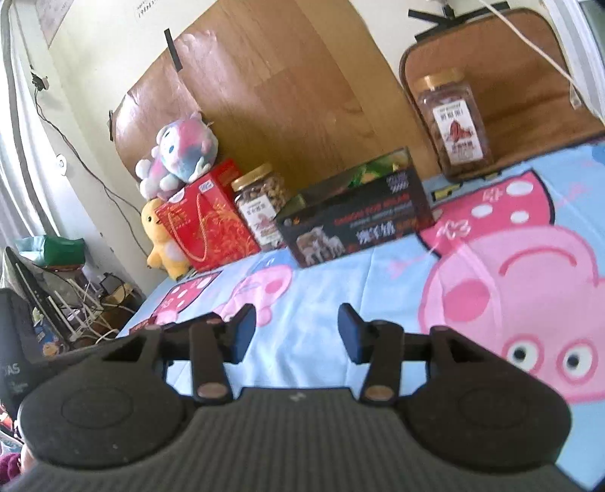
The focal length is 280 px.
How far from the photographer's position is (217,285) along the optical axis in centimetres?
51.4

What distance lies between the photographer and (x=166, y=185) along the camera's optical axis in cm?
55.9

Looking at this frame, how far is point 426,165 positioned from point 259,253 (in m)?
0.373

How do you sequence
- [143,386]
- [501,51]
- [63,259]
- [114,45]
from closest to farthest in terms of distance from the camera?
[143,386], [501,51], [114,45], [63,259]

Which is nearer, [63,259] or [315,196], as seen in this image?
[315,196]

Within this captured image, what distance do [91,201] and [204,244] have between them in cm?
49.5

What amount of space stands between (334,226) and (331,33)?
1.225ft

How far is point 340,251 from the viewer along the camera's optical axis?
0.366m

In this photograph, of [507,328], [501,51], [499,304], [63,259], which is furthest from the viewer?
[63,259]

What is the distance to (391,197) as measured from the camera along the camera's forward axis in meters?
0.311

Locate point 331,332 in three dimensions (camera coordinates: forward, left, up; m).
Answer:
(0.254, -0.035, -0.084)

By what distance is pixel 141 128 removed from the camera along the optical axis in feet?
2.113

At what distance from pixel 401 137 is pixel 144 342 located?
54.0 cm

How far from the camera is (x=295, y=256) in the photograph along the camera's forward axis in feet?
1.290

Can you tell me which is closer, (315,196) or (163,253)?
(315,196)

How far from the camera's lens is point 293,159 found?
22.99 inches

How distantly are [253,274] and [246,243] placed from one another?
108 mm

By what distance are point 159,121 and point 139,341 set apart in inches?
27.95

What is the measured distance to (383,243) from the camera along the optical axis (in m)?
0.341

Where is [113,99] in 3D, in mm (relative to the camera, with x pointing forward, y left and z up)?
(624, 537, 423)

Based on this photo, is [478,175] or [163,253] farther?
[163,253]

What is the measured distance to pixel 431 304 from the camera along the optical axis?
8.45 inches

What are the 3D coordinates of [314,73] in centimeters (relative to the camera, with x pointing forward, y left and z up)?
(47.0, -3.7, 32.3)
